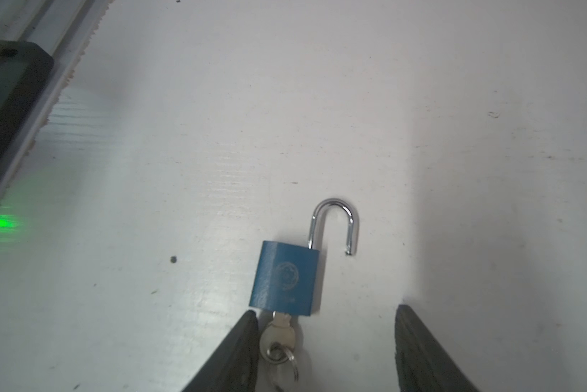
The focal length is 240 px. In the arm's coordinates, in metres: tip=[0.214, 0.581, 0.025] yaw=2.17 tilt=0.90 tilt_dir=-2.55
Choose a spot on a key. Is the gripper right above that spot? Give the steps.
Key: pixel (280, 334)
Spot straight below the gripper: (317, 326)
Error right in the picture ≈ -0.014 m
Error up in the picture ≈ -0.003 m
Picture right, in the arm's axes = (cos(yaw), sin(yaw)) = (cos(2.17), sin(2.17)) = (-0.564, 0.826)
Picture up, in the arm's axes = (-sin(yaw), cos(yaw)) = (-0.826, -0.564)
Move = error right × picture right + error up × picture up = -0.014 × (-0.564, 0.826) + (-0.003) × (-0.826, -0.564) = (0.010, -0.010) m
Goal = tip + move = (0.214, 0.581) + (0.010, -0.010) = (0.224, 0.571) m
Length of the move = √(0.010² + (-0.010)²) = 0.014 m
Lined up (within 0.02 m)? 0.014 < 0.02, so yes
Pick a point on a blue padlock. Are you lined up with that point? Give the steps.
Blue padlock: pixel (287, 282)
Spot straight below the gripper: (317, 326)
Error right in the picture ≈ -0.011 m
Error up in the picture ≈ 0.015 m
Picture right, in the arm's axes = (cos(yaw), sin(yaw)) = (cos(2.17), sin(2.17)) = (-0.564, 0.826)
Picture up, in the arm's axes = (-sin(yaw), cos(yaw)) = (-0.826, -0.564)
Move = error right × picture right + error up × picture up = -0.011 × (-0.564, 0.826) + 0.015 × (-0.826, -0.564) = (-0.006, -0.018) m
Goal = tip + move = (0.214, 0.581) + (-0.006, -0.018) = (0.208, 0.563) m
Length of the move = √((-0.006)² + (-0.018)²) = 0.019 m
Lined up (within 0.02 m)? 0.019 < 0.02, so yes
